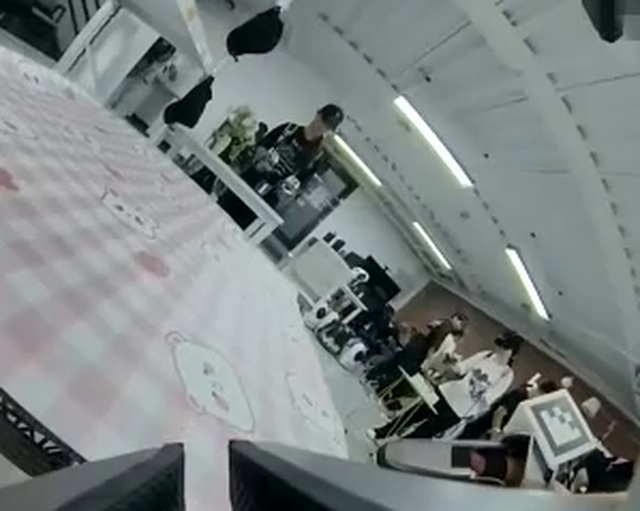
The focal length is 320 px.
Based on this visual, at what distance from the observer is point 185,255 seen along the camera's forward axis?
35.8cm

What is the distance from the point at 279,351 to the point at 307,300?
2.46m

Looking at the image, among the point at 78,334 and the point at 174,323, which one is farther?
the point at 174,323

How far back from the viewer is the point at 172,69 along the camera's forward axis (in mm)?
3925

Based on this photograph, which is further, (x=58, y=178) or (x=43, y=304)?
(x=58, y=178)

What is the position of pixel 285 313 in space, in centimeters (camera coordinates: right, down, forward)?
(-5.6, 9.9, 55.4)

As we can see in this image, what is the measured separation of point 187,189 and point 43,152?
436 millimetres

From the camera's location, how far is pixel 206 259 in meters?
0.42

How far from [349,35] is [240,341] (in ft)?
13.19

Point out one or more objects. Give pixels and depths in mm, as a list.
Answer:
- tablecloth (43, 242): 148 mm

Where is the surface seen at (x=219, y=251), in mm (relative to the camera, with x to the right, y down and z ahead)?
(-162, -8, 513)

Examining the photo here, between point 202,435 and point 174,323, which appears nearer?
point 202,435

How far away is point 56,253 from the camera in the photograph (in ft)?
0.50

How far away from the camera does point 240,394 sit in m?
0.23

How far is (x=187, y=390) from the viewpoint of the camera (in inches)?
6.86

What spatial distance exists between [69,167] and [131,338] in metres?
0.22

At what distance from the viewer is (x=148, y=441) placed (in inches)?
4.74

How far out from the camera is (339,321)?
422.6cm
